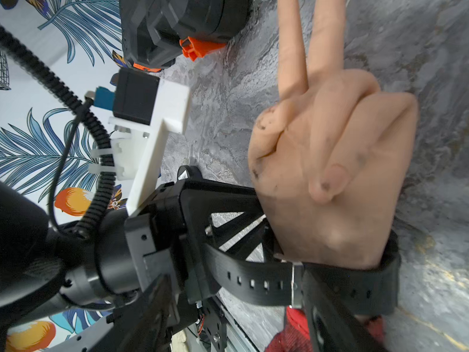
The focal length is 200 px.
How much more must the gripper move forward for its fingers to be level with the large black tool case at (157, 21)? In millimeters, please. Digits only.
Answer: 213
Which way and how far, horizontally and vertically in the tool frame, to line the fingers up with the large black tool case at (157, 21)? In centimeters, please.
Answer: left: 9.5, then up: 13.1
